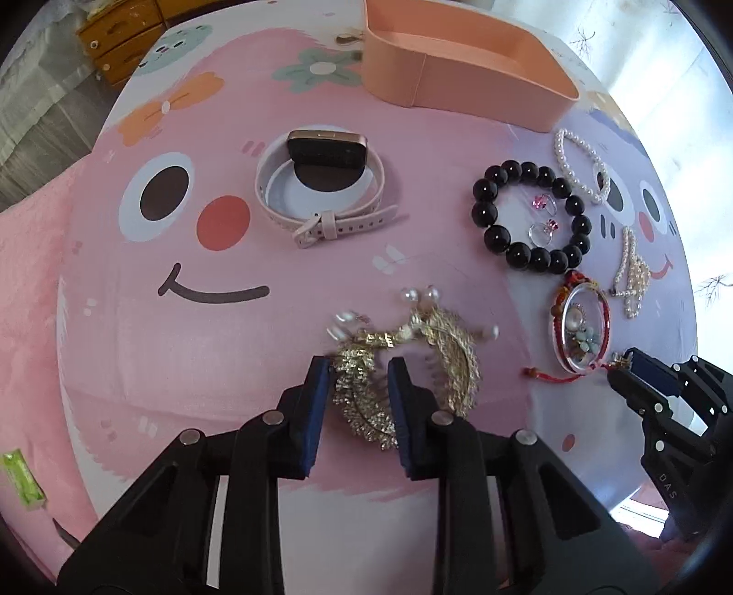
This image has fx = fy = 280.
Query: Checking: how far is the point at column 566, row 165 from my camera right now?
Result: Looks like 16.1cm.
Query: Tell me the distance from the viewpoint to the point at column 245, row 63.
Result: Looks like 17.6cm.
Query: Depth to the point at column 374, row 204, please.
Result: Roughly 13.9cm.
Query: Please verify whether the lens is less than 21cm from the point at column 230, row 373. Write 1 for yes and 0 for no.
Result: 1
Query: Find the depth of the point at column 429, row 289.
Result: I'd estimate 14.1cm.
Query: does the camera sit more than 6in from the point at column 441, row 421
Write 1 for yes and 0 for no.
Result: 0
